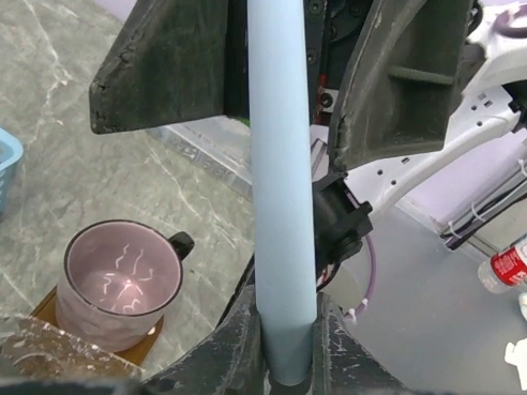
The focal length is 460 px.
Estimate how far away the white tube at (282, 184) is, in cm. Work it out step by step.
Actual size ~ 1.4 cm
Edges: (252, 186), (310, 184)
Apparent size = sqrt((310 - 252)**2 + (186 - 184)**2) = 58 px
Distance from the camera = focal length * actual size / apparent size = 460 * 1.4 / 58 = 11.1 cm
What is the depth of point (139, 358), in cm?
41.9
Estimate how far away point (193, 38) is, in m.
0.149
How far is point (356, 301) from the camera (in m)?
0.629
